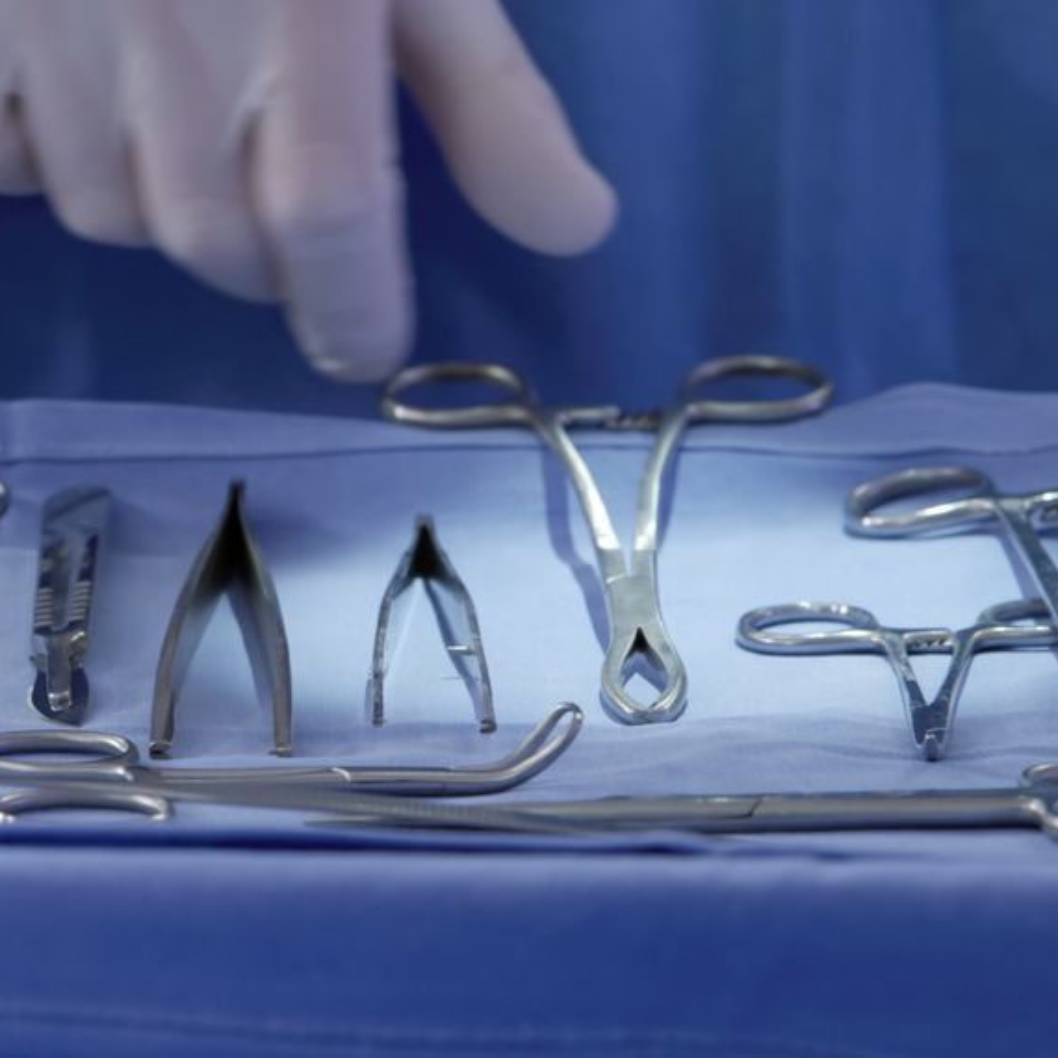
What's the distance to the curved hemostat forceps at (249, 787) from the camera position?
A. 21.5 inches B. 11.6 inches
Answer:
A. 21.5 inches
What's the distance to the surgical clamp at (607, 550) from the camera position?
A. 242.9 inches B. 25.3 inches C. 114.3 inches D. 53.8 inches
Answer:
B. 25.3 inches
